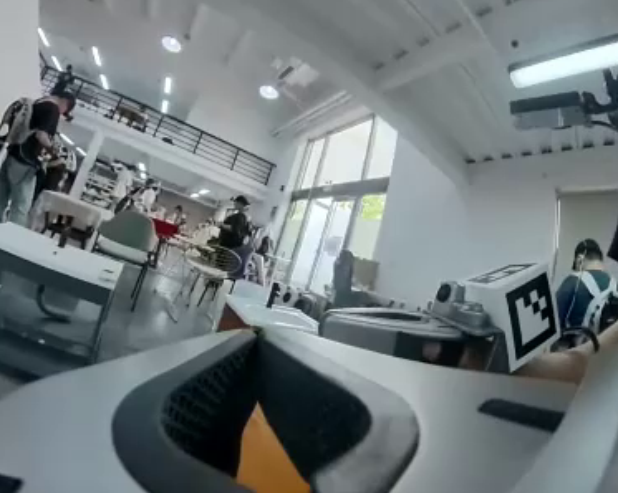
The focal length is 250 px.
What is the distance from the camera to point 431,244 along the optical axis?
3.481m

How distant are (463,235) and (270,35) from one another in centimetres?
315.8

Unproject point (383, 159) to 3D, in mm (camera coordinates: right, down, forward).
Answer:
(1546, -1706, 4917)

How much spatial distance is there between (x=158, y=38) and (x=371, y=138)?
19.443 feet

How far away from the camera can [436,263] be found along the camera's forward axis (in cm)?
335.9

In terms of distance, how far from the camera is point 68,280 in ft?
2.453

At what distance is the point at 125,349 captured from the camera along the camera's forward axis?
4.064ft

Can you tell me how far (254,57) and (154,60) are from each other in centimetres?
266.9

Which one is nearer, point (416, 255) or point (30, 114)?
point (30, 114)

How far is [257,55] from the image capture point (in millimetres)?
4901

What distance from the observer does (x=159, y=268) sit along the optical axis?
3390mm

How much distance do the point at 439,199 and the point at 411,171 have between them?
0.768m

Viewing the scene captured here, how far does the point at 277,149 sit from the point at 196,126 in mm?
2536

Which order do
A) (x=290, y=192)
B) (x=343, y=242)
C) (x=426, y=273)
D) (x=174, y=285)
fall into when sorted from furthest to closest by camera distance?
(x=290, y=192) > (x=343, y=242) > (x=426, y=273) > (x=174, y=285)

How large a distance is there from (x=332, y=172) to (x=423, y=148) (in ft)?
11.878

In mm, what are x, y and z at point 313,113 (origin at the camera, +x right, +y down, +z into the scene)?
(235, -3485, 6109)

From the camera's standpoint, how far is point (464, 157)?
3085mm

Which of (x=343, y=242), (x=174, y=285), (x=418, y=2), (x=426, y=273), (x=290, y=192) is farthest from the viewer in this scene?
(x=290, y=192)

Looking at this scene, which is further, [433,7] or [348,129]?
[348,129]

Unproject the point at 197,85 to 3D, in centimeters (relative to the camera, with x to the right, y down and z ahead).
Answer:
(-286.4, -436.1, 545.6)

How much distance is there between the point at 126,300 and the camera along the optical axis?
1.844m

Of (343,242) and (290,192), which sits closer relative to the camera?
(343,242)

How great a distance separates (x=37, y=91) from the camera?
2116 millimetres
